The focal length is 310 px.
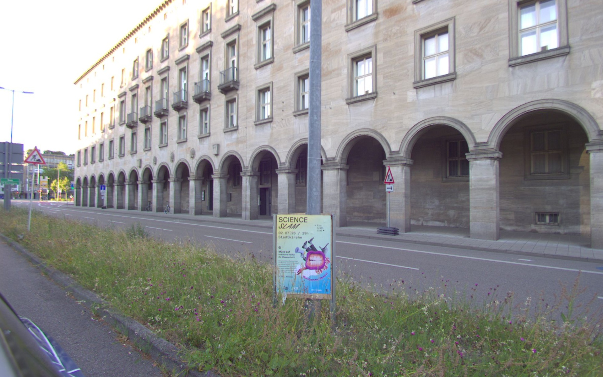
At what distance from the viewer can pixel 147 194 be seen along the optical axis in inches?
1348

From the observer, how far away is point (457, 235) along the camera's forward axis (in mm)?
13578

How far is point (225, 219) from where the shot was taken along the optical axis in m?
23.8

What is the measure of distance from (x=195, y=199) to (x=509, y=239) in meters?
22.3

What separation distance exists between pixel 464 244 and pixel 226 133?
17.8m

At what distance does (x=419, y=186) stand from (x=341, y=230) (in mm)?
5249

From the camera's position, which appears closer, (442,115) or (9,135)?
(442,115)

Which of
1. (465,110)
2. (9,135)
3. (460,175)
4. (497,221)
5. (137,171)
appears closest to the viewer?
(497,221)

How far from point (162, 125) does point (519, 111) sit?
96.6 ft

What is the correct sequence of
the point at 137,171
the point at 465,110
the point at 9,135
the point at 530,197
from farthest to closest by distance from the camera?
the point at 137,171, the point at 9,135, the point at 530,197, the point at 465,110

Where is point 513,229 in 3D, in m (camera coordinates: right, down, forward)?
(10.00, 1.88, 14.45)

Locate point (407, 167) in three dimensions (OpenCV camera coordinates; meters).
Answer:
(5.16, -0.88, 14.58)

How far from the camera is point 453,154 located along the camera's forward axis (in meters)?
16.4

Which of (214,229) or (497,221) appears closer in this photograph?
(497,221)

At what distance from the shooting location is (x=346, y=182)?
678 inches

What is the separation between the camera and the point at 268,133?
20610 mm

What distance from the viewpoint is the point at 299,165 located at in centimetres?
2338

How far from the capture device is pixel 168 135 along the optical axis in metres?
30.0

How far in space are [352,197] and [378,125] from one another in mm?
6055

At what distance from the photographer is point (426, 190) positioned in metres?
17.1

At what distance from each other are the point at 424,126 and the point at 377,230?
5.27 metres

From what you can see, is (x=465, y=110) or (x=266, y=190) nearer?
(x=465, y=110)

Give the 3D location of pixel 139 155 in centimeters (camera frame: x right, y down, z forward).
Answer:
(-1718, -339, 3433)
